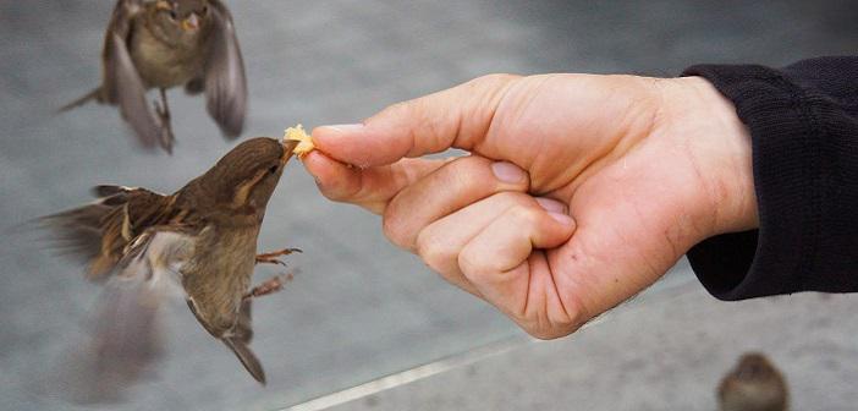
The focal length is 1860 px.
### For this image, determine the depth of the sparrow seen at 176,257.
63.1 centimeters

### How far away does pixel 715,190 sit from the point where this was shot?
68.3 centimeters

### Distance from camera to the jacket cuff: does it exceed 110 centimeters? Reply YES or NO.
NO

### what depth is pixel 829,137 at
66.9 centimeters

